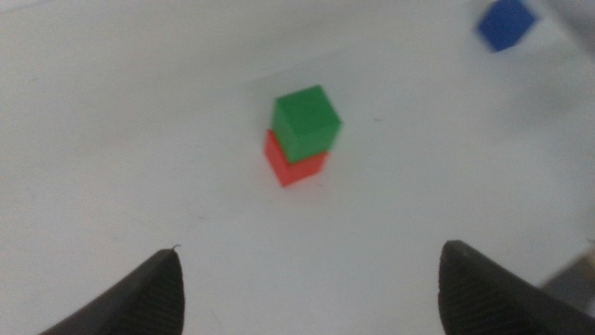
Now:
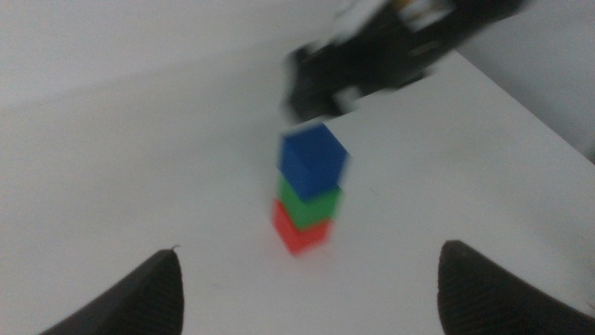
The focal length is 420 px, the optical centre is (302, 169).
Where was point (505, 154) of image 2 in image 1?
[522, 78]
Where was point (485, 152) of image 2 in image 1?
[501, 75]
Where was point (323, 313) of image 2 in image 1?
[316, 248]
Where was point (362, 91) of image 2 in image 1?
moved
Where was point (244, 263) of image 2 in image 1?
[232, 196]
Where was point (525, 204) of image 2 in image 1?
[539, 134]
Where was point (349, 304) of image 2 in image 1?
[342, 240]
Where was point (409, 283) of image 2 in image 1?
[407, 218]
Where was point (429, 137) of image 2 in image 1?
[441, 57]
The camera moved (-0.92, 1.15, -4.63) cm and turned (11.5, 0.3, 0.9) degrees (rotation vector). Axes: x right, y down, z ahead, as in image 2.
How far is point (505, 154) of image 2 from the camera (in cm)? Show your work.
Match in image 1: (522, 78)
Lens distortion: small
With the camera's turn undone = (522, 78) rotated by (-11.5, -0.3, -0.9) degrees = (513, 160)
Shift in x = 513 - 505 = 8 px, too small to triangulate
Estimated depth ≈ 63.0 cm
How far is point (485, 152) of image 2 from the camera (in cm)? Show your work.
Match in image 1: (501, 75)
Lens distortion: small
With the camera's turn undone = (501, 75) rotated by (-11.5, -0.3, -0.9) degrees = (493, 158)
Shift in x = 493 - 485 = 8 px, too small to triangulate
Estimated depth ≈ 63.0 cm
